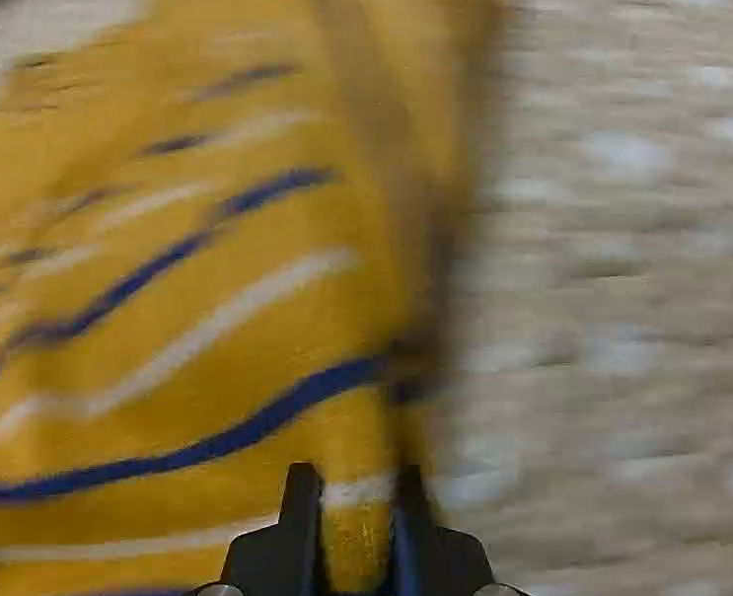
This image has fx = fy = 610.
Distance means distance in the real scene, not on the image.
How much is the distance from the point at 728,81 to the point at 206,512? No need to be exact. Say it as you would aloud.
one hundred ninety-three millimetres
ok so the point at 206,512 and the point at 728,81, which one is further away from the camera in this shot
the point at 728,81
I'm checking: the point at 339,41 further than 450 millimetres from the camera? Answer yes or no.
no
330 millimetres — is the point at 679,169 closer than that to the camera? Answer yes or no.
yes
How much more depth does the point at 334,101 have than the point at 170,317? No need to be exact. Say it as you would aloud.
twenty-six millimetres
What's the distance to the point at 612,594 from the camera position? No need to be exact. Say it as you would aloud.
one hundred nine millimetres
